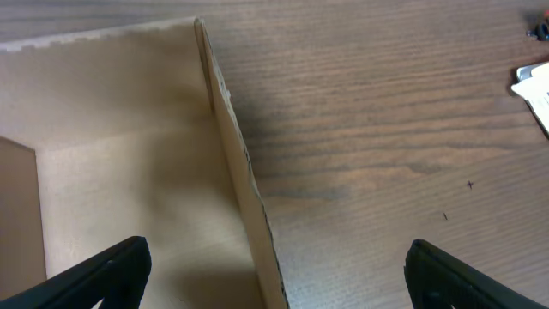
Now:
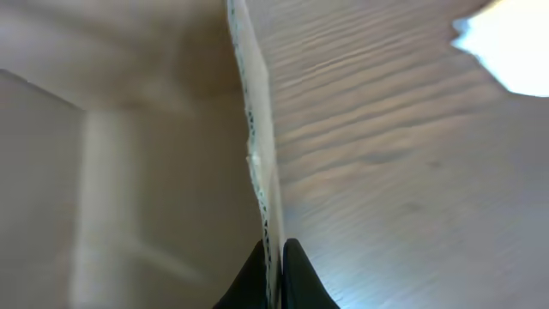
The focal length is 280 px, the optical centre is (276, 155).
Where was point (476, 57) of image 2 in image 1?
[527, 102]
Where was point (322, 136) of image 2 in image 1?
[376, 138]
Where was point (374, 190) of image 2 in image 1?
[414, 194]
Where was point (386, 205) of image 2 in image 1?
[422, 210]
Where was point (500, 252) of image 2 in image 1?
[519, 277]
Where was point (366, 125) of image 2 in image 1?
[417, 138]
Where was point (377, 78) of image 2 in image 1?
[434, 100]
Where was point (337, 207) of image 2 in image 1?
[379, 201]
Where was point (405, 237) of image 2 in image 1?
[434, 241]
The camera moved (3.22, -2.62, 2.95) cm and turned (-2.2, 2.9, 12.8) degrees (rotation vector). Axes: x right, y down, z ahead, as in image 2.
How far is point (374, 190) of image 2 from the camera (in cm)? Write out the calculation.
Same point in image 1: (414, 194)
Lens distortion: small
Corrected for the turn = (414, 194) rotated by (2.2, -2.9, -12.8) degrees = (400, 153)
Shift in y = 153 − 190 = -37 px
Pixels from centre = 153 − 155 = -2 px
Depth = (focal length × move down − pixels from centre × move ahead) ÷ shift = (280 × (-2.62) − (-2) × 2.95) ÷ (-37) = (-733.6 − (-5.9)) ÷ (-37) = -727.7 ÷ (-37) = 19.7 cm
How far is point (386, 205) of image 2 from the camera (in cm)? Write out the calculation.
Same point in image 1: (422, 210)
Lens distortion: small
Corrected for the turn = (422, 210) rotated by (2.2, -2.9, -12.8) degrees = (411, 167)
Shift in y = 167 − 205 = -38 px
Pixels from centre = 167 − 155 = 12 px
Depth = (focal length × move down − pixels from centre × move ahead) ÷ shift = (280 × (-2.62) − 12 × 2.95) ÷ (-38) = (-733.6 − 35.4) ÷ (-38) = -769 ÷ (-38) = 20.2 cm
